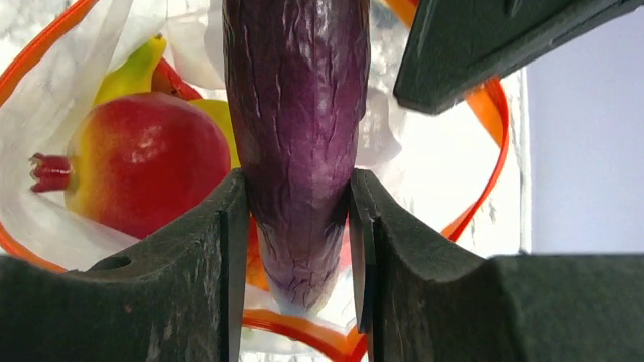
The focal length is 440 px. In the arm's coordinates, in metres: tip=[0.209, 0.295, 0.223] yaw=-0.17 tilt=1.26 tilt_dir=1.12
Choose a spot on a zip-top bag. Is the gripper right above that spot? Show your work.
Zip-top bag: at (18, 128)
Where the gripper would land: (115, 215)
Offset right in the picture ~ -0.065 m
Offset up in the picture ~ 0.052 m
Picture right, in the arm's axes = (cos(yaw), sin(yaw)) = (cos(-0.17), sin(-0.17)) = (0.986, -0.169)
Picture up, in the arm's axes = (-sin(yaw), cos(yaw)) = (0.169, 0.986)
Move = offset right * picture right + offset up * picture up = -0.065 * (0.986, -0.169) + 0.052 * (0.169, 0.986) = (-0.055, 0.062) m
Goal = tip + move = (0.209, 0.295) + (-0.055, 0.062) = (0.154, 0.357) m
Distance to move = sqrt((-0.055)**2 + 0.062**2) = 0.083 m
Lined up (within 0.02 m)? 0.083 >= 0.02, so no
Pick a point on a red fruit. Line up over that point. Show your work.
Red fruit: at (149, 160)
Where the gripper would land: (115, 215)
Offset right in the picture ~ -0.031 m (measured parallel to the ground, though from here the point appears right of the landing spot)
Offset up in the picture ~ 0.011 m
Picture right, in the arm's axes = (cos(yaw), sin(yaw)) = (cos(-0.17), sin(-0.17)) = (0.986, -0.169)
Picture up, in the arm's axes = (-sin(yaw), cos(yaw)) = (0.169, 0.986)
Move = offset right * picture right + offset up * picture up = -0.031 * (0.986, -0.169) + 0.011 * (0.169, 0.986) = (-0.029, 0.016) m
Goal = tip + move = (0.209, 0.295) + (-0.029, 0.016) = (0.180, 0.311) m
Distance to move = sqrt((-0.029)**2 + 0.016**2) = 0.033 m
Lined up already (within 0.02 m)? 0.033 >= 0.02, so no
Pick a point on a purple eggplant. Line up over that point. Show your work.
Purple eggplant: at (295, 29)
Where the gripper would land: (115, 215)
Offset right in the picture ~ -0.038 m (measured parallel to the ground, though from here the point appears right of the landing spot)
Offset up in the picture ~ 0.024 m
Picture right, in the arm's axes = (cos(yaw), sin(yaw)) = (cos(-0.17), sin(-0.17)) = (0.986, -0.169)
Picture up, in the arm's axes = (-sin(yaw), cos(yaw)) = (0.169, 0.986)
Move = offset right * picture right + offset up * picture up = -0.038 * (0.986, -0.169) + 0.024 * (0.169, 0.986) = (-0.033, 0.030) m
Goal = tip + move = (0.209, 0.295) + (-0.033, 0.030) = (0.176, 0.325) m
Distance to move = sqrt((-0.033)**2 + 0.030**2) = 0.045 m
Lined up already (within 0.02 m)? 0.045 >= 0.02, so no
